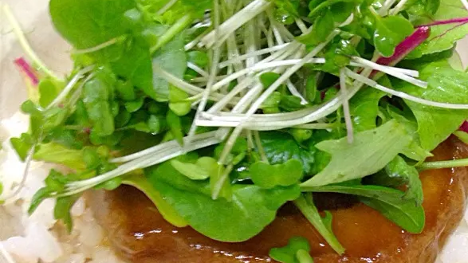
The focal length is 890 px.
> Is pixel (1, 33) nearer the camera than the green garnish pile at (255, 68), or is it the reverse?
A. pixel (1, 33)
B. the green garnish pile at (255, 68)
B
> Please compute the straight-line distance between the green leaf at (219, 210) and the green garnish pile at (255, 68).
A. 37 millimetres
B. 56 millimetres
A
> What is the direct line distance between pixel (309, 115) and the white sprout stem at (284, 116)?
6 millimetres
> What's the distance to the white sprout stem at (284, 116) from the camera position?
A. 424 millimetres
B. 224 millimetres
C. 802 millimetres
D. 1520 millimetres
B
> What's the range from the camera to the green leaf at (219, 210)?
A. 377 millimetres
B. 1110 millimetres
C. 220 millimetres
D. 647 millimetres
C
> For this image, determine the depth of pixel (309, 115).
A. 224 millimetres
B. 106 millimetres
C. 325 millimetres
D. 154 millimetres
A
> Check whether the distance from the camera to pixel (71, 97) is below 100 millimetres.
A. Yes
B. No
B
